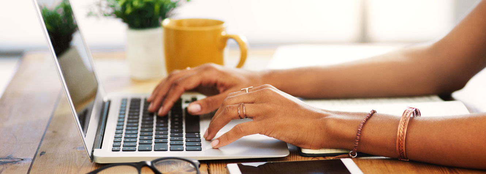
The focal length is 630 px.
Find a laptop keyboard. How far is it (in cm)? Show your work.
Position in the image: (155, 128)
Edge pixels: (116, 125), (199, 132)
Span in pixels = √((199 − 116)² + (132 − 125)²) = 83 px
Physical span ≈ 10.1 cm
Depth = focal length × physical span ÷ span in pixels = 630 × 10.1 ÷ 83 = 76.7 cm
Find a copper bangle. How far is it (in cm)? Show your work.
Position in the image: (403, 131)
Edge pixels: (398, 158), (410, 107)
Span in pixels = √((410 − 398)² + (158 − 107)²) = 52 px
Physical span ≈ 5.7 cm
Depth = focal length × physical span ÷ span in pixels = 630 × 5.7 ÷ 52 = 69.1 cm
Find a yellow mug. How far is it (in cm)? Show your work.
Position in the image: (197, 43)
Edge pixels: (163, 42), (246, 44)
Span in pixels = √((246 − 163)² + (44 − 42)²) = 83 px
Physical span ≈ 12.5 cm
Depth = focal length × physical span ÷ span in pixels = 630 × 12.5 ÷ 83 = 94.9 cm
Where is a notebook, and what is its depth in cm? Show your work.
Position in the image: (385, 107)
Edge pixels: (300, 148), (459, 101)
Span in pixels = √((459 − 300)² + (148 − 101)²) = 166 px
Physical span ≈ 21.0 cm
Depth = focal length × physical span ÷ span in pixels = 630 × 21.0 ÷ 166 = 79.7 cm
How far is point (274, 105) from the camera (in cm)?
72.2
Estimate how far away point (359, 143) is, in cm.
69.7
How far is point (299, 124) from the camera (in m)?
0.71
